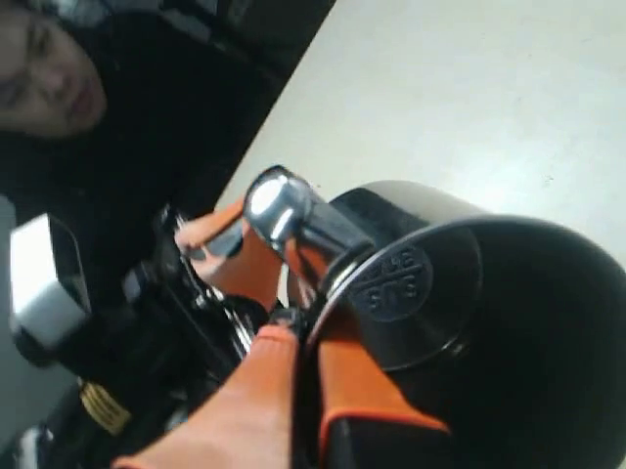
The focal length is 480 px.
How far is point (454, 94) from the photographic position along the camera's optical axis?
0.477 metres

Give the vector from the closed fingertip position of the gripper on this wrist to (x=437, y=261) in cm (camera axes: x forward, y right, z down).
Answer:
(4.3, 4.3, -1.6)

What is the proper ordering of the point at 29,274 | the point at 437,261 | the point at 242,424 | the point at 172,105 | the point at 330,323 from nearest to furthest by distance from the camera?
1. the point at 242,424
2. the point at 330,323
3. the point at 437,261
4. the point at 29,274
5. the point at 172,105

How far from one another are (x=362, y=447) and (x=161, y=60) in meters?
0.901

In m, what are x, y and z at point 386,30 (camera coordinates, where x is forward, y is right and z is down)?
(0.605, 0.094, -0.230)

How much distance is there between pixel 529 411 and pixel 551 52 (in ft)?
1.175

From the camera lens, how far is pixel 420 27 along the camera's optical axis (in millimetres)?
556

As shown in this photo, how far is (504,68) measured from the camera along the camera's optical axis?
17.35 inches

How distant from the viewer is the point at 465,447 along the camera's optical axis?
0.147 metres

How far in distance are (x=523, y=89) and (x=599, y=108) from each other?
0.235 ft

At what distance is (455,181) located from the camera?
435 mm

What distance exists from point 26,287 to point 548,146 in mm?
360

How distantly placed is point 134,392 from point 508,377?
184mm

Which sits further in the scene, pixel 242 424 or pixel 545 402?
pixel 545 402

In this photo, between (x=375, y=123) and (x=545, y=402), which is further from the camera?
(x=375, y=123)

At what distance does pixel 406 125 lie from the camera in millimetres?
513

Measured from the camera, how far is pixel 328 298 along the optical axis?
103mm

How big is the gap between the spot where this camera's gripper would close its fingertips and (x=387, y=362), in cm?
6.0

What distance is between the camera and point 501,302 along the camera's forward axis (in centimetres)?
15.6

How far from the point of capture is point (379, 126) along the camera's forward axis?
0.549 meters

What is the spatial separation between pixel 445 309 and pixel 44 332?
17.0 centimetres

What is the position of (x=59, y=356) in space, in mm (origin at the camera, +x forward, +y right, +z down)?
(217, -112, 63)

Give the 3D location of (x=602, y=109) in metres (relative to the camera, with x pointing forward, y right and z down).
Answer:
(0.356, 0.212, -0.077)

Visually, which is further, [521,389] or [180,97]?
[180,97]

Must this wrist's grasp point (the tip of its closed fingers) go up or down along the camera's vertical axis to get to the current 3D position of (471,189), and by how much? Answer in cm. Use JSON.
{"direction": "up", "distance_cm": 5.5}

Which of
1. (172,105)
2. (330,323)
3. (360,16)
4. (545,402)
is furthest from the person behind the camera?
(172,105)

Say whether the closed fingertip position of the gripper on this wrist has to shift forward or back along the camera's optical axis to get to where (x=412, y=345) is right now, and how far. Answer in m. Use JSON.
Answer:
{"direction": "forward", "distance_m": 0.050}
